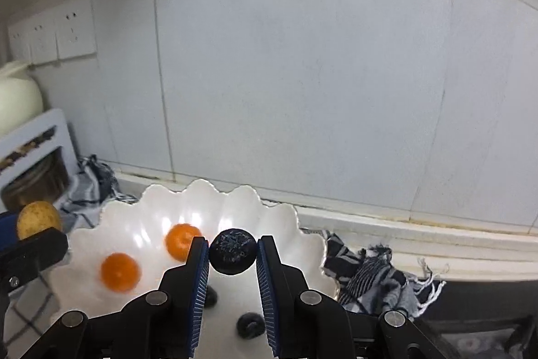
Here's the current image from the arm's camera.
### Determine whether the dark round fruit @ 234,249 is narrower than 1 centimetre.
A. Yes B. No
B

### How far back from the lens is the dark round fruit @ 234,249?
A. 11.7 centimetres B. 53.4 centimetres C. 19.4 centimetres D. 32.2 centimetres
A

